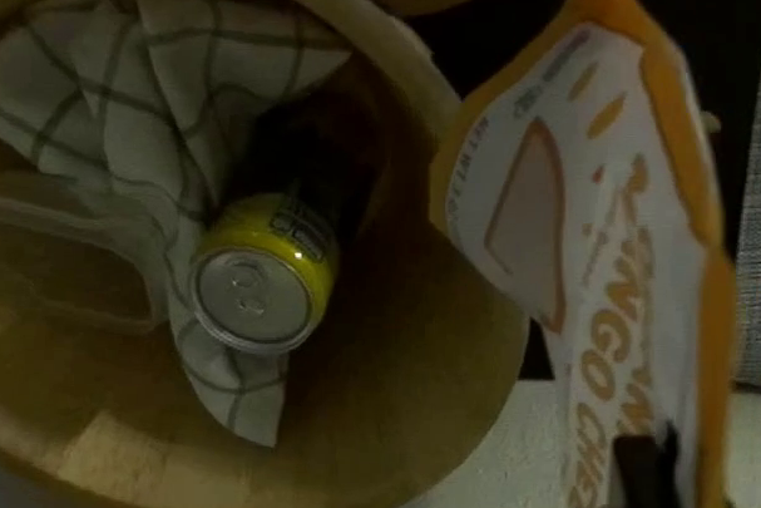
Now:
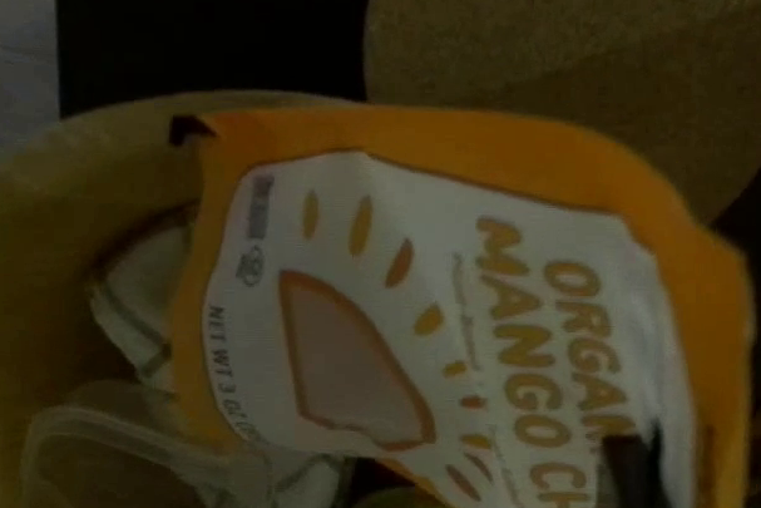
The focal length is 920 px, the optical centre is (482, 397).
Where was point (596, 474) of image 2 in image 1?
moved
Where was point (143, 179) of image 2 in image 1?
out of view
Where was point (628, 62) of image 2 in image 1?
out of view
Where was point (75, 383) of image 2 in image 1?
out of view
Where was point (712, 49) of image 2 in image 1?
out of view
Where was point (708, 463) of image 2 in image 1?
on the gripper
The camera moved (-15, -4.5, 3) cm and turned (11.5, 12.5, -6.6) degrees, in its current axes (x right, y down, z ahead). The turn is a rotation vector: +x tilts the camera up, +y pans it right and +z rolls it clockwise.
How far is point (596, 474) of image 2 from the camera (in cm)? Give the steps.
In image 1: it moved, so can't triangulate
Depth: about 16.9 cm
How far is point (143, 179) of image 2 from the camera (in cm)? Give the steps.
In image 1: out of view, so can't triangulate
Depth: about 29.4 cm
